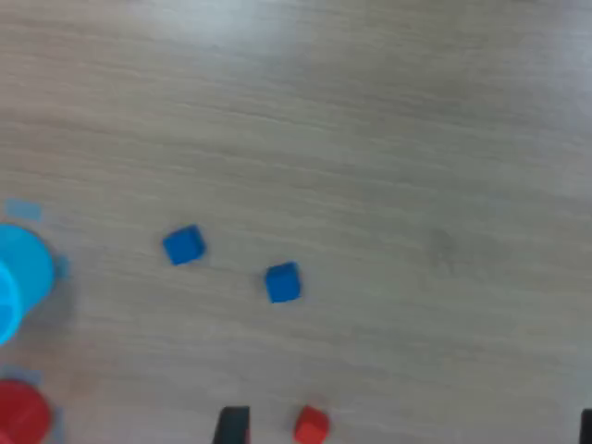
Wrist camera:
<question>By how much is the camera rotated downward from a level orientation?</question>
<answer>~72 degrees</answer>
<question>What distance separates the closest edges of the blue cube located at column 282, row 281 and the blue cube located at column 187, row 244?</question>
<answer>~0.058 metres</answer>
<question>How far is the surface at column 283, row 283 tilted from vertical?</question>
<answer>~84 degrees</answer>
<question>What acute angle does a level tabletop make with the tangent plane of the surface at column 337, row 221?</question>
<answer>~0 degrees</answer>
